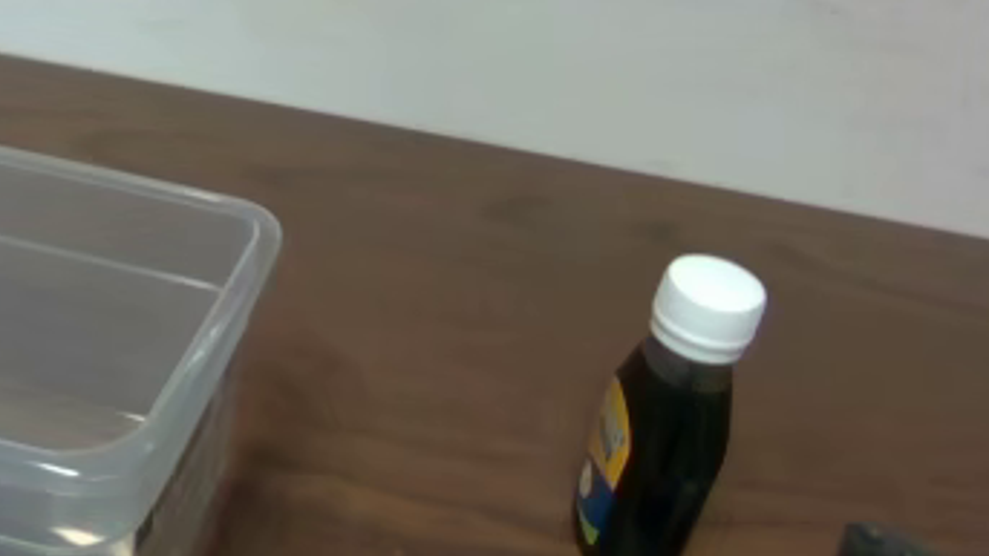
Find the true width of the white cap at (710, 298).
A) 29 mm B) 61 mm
A) 29 mm
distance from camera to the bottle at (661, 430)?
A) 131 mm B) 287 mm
B) 287 mm
